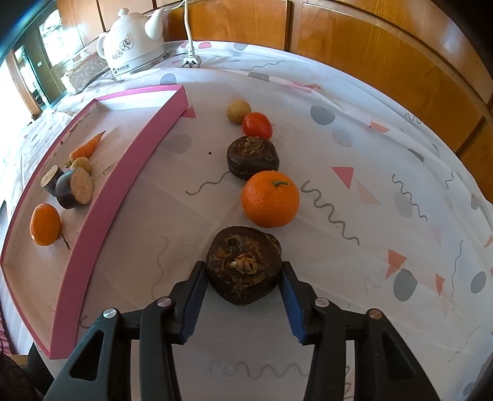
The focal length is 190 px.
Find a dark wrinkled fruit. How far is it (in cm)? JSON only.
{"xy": [243, 256], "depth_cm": 10.2}
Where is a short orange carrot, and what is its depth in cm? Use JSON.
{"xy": [84, 150], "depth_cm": 15.4}
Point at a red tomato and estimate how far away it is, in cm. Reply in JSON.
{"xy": [255, 124], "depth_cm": 15.6}
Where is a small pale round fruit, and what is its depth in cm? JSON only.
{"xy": [238, 109], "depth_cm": 17.0}
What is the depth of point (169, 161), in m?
0.160
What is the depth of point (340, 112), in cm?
17.7
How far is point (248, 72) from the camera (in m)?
0.199
